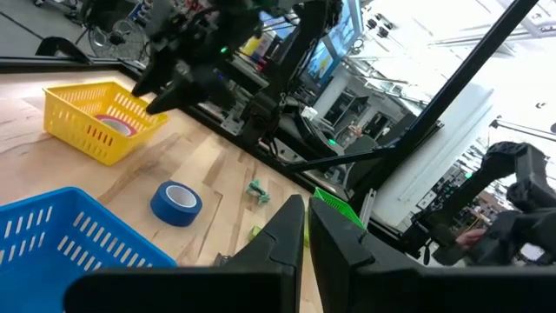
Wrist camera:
Q: Give the depth of the point at (x=275, y=227) relative to the camera.
[A] 7.1 in
[B] 4.7 in
[C] 2.1 in
[D] 3.1 in
A: D
Q: How far is the point at (x=111, y=144) from me, looking through this camera?
[A] 15.9 in
[B] 26.7 in
A: A
Q: depth of the point at (x=65, y=273)
[A] 4.7 in
[B] 10.2 in
[C] 22.3 in
[D] 2.2 in
A: B
Q: Depth reading at the point at (x=463, y=36)?
[A] 149.4 in
[B] 89.0 in
A: A
Q: What's the z-distance of the point at (x=417, y=24) from the camera?
[A] 156.3 in
[B] 330.6 in
A: A
